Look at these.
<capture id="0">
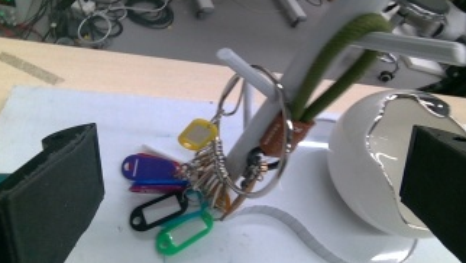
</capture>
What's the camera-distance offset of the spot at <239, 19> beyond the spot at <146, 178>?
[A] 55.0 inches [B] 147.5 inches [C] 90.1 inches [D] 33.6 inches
[A] 55.0 inches
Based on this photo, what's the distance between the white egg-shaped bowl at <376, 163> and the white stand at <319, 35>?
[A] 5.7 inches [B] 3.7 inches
[A] 5.7 inches
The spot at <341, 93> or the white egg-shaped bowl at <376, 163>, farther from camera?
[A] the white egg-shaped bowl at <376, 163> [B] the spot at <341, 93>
[A] the white egg-shaped bowl at <376, 163>
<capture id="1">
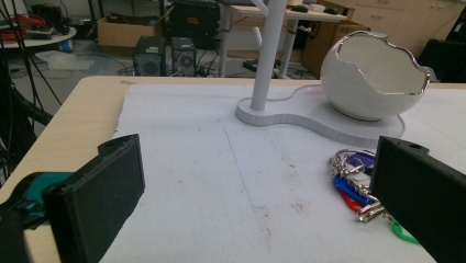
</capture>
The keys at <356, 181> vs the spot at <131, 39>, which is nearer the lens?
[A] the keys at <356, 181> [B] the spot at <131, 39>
[A] the keys at <356, 181>
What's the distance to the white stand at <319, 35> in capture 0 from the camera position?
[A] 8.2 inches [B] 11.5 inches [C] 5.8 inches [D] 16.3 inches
[C] 5.8 inches
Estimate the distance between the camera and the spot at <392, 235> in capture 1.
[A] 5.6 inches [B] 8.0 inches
[B] 8.0 inches
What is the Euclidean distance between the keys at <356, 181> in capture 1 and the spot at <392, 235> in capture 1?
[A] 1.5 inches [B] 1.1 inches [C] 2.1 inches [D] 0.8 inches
[C] 2.1 inches
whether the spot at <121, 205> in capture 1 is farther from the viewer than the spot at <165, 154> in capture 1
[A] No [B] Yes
[A] No
